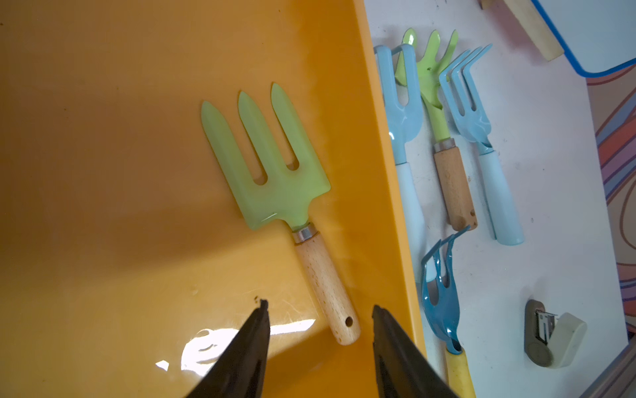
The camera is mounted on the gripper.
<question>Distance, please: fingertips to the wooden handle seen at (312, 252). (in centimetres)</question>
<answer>6.9 centimetres</answer>
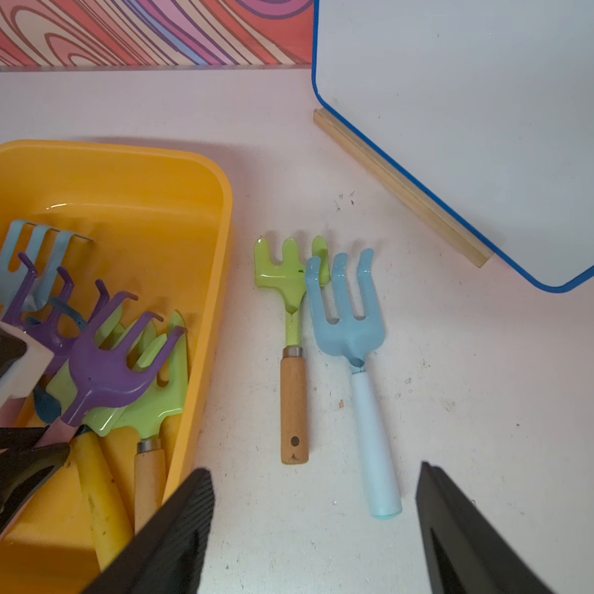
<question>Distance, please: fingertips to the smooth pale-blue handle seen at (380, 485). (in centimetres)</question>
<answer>18.7 centimetres</answer>
